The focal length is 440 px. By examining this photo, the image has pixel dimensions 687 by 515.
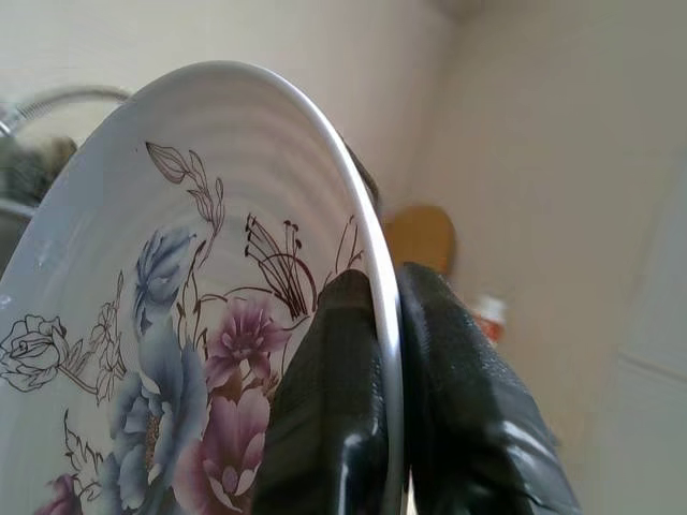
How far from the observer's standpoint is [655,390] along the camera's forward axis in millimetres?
443

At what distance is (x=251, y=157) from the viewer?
0.436 ft

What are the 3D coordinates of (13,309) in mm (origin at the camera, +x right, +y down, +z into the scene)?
(-134, 23, 176)

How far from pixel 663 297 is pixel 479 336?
0.52 m

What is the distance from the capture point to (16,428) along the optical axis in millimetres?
167

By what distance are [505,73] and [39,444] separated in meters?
0.92

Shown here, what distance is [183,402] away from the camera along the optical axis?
0.14m

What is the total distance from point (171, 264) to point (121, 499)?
0.254ft

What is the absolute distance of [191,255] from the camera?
156 mm

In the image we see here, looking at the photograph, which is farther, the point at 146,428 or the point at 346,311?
the point at 146,428

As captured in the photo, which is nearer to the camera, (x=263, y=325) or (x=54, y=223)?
(x=263, y=325)

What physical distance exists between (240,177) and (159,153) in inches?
1.57

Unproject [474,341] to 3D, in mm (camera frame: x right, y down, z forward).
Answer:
(19, 13, 63)

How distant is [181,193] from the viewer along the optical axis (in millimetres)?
160

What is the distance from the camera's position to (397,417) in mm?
65

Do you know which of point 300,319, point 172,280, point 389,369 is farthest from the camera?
point 172,280

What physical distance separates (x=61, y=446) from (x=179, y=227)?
93 millimetres

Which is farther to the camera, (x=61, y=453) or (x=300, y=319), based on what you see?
(x=61, y=453)

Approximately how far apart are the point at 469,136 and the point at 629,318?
50.0 cm

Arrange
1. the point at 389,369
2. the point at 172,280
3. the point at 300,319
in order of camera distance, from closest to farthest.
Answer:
the point at 389,369 → the point at 300,319 → the point at 172,280

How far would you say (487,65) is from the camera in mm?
896

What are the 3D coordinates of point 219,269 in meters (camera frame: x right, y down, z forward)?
(-0.042, 0.006, 0.147)

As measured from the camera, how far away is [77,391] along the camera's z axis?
16.9 cm
